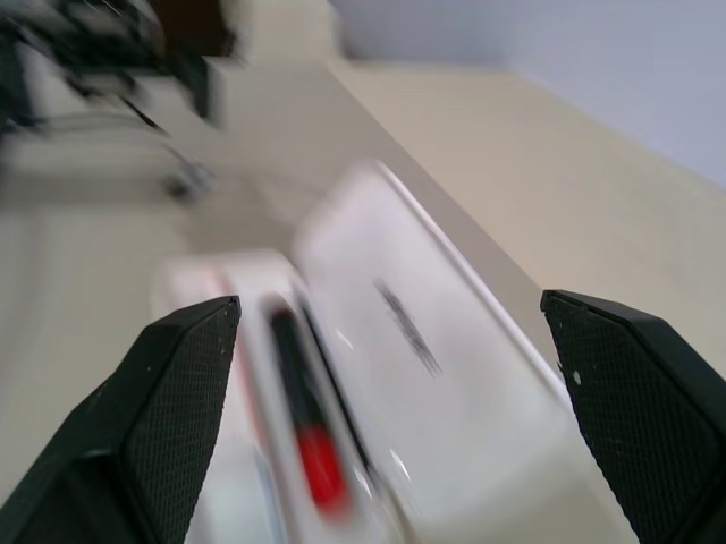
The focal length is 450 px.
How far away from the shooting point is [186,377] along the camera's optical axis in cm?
7.2

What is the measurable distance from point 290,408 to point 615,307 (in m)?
0.19

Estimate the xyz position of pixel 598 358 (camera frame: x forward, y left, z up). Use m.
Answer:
(0.079, -0.043, -0.016)

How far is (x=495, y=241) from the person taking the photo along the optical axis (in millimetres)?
409

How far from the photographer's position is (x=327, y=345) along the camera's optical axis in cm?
26.6

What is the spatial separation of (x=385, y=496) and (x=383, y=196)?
15.2 centimetres

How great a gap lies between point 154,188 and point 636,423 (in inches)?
14.81

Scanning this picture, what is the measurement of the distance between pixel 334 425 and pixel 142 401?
184mm

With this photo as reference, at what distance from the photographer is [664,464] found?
6.3 cm

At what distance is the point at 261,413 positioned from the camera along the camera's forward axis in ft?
0.77

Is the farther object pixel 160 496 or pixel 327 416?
pixel 327 416

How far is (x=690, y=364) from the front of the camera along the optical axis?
0.213ft

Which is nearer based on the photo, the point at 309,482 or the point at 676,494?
the point at 676,494

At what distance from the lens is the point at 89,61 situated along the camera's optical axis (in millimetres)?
247

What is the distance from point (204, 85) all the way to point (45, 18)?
83 millimetres

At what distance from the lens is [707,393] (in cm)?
6.0

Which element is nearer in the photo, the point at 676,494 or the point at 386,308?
the point at 676,494

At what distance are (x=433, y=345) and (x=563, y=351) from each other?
4.41 inches

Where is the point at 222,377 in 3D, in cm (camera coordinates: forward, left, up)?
(9.1, 2.7, -2.2)

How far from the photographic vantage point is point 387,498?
214 mm

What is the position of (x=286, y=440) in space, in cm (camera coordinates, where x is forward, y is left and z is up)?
(22.6, 3.6, -8.6)
